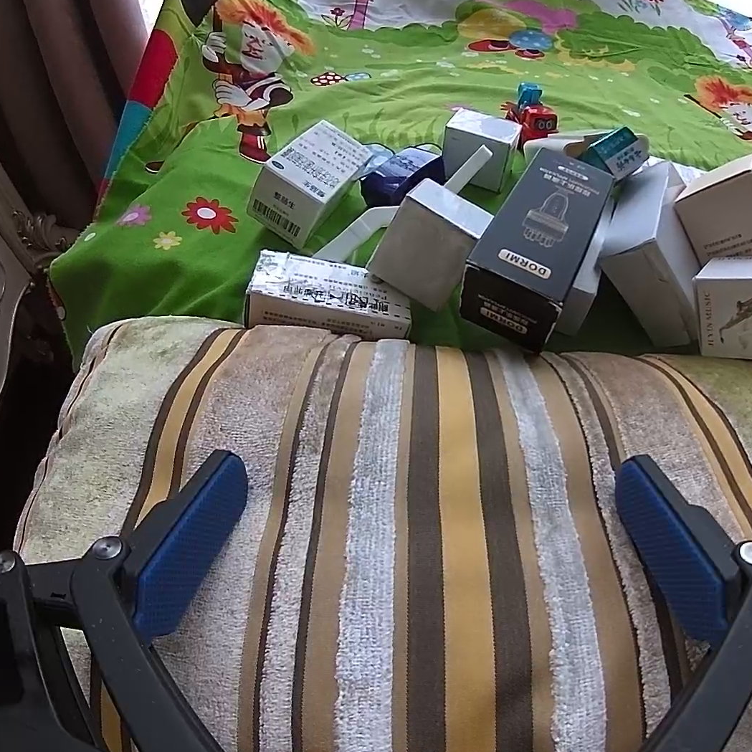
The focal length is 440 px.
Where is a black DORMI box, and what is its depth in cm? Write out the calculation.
Location: (520, 273)
Edge pixels: (488, 226), (579, 266)
Size in pixels = √((579 − 488)² + (266 − 226)²) = 99 px
Actual size ≈ 3.7 cm
Distance from the camera = focal length × actual size ÷ size in pixels = 440 × 3.7 ÷ 99 = 16.4 cm
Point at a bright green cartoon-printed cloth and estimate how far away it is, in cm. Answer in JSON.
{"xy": [376, 40], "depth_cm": 43.7}
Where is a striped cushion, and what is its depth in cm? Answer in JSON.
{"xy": [429, 583], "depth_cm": 8.6}
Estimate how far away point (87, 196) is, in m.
0.499
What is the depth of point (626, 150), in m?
0.214
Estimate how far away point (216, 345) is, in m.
0.148
